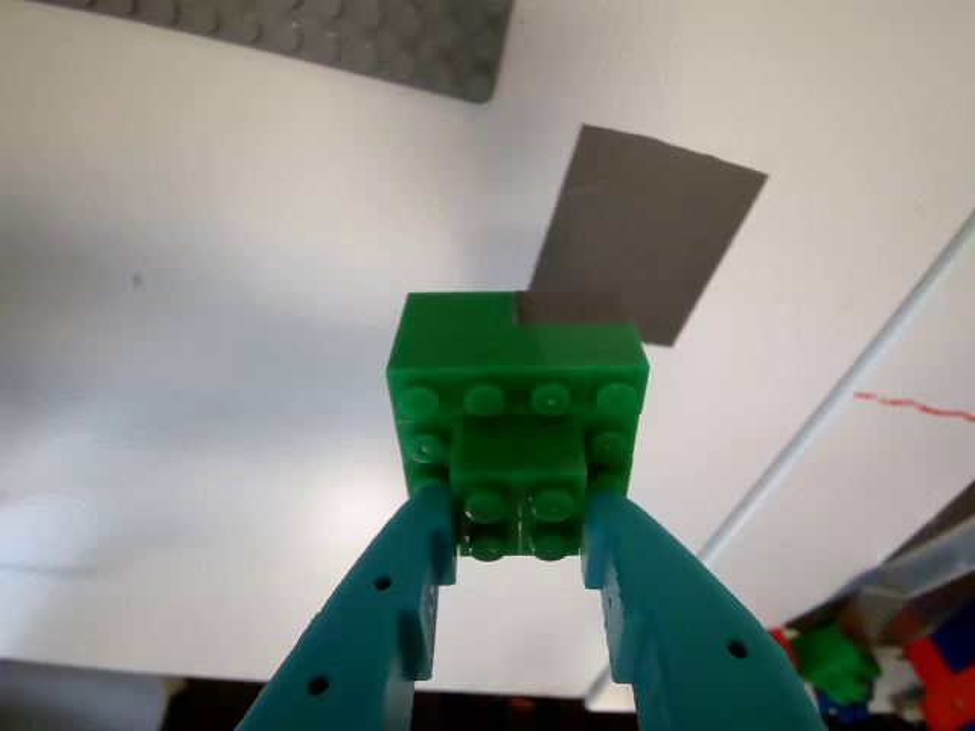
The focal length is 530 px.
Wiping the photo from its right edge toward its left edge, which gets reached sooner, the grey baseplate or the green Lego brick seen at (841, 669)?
the green Lego brick
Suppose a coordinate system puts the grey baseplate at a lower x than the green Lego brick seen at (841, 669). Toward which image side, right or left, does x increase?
right
